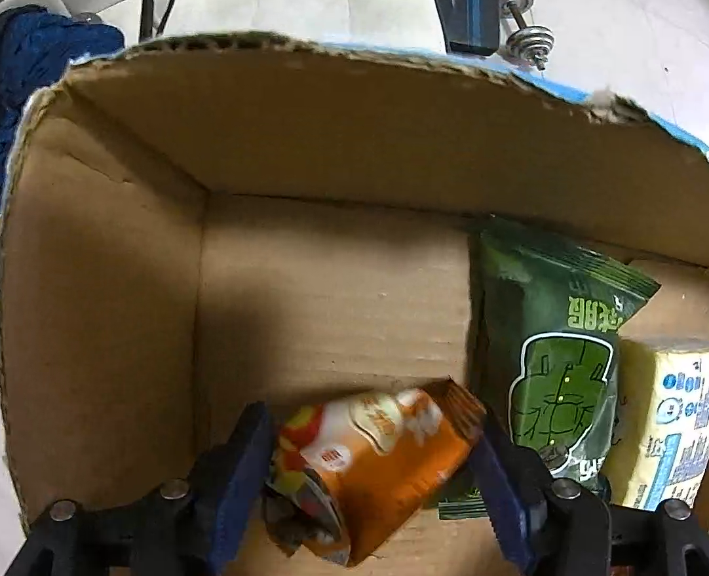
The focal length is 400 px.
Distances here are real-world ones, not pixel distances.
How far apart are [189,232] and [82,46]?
0.492 metres

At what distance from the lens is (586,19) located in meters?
0.899

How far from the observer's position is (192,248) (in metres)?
0.138

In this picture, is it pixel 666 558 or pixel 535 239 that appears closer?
pixel 666 558

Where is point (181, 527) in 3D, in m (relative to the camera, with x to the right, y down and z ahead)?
(-0.033, 0.044, 0.060)

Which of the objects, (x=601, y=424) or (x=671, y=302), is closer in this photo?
(x=601, y=424)

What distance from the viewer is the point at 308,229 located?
147mm

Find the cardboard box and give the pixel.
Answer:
(102, 318)

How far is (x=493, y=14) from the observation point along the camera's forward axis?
0.734 meters

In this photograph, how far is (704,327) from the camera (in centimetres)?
15.7

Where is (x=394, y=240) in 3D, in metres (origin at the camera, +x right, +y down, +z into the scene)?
(0.015, -0.018, 0.149)

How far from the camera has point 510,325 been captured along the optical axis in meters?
0.131

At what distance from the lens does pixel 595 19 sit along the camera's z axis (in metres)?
0.902

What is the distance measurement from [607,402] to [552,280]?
5.1 centimetres

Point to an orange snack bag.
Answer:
(384, 462)

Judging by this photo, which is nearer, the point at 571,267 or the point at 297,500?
the point at 297,500

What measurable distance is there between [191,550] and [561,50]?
1.269 metres

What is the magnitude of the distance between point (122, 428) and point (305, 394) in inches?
2.78

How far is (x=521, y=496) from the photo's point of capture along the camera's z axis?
0.218 ft
